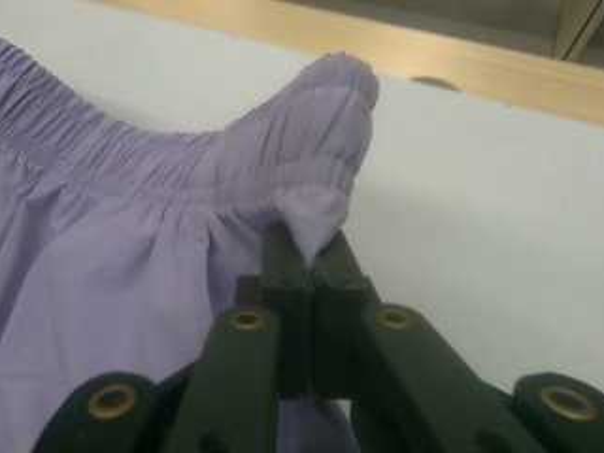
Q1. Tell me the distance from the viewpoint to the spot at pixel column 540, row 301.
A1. 19.8 cm

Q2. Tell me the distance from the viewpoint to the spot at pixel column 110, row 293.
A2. 13.2 cm

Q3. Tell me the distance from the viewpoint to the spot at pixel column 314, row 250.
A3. 9.6 cm

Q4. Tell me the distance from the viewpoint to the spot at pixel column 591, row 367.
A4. 18.2 cm

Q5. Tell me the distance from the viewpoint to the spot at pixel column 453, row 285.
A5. 20.1 cm

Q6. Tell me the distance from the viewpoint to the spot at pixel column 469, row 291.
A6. 19.9 cm

